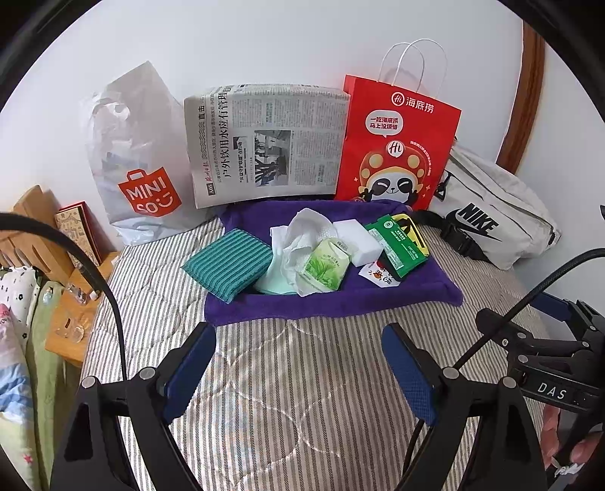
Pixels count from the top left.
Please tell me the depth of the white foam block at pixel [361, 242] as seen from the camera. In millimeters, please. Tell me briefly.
Depth: 350mm.
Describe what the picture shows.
Black gripper jaws with blue pads reach over a striped bed cover, where assorted small packets lie on a cloth in front of several bags and a newspaper.
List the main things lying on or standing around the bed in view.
Plastic bag, newspaper, paper bag, sports bag, cloth, small packets, tissue
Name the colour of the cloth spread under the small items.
The cloth is purple.
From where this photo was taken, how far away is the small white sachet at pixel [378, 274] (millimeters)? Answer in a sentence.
The small white sachet at pixel [378, 274] sits about 350mm away.
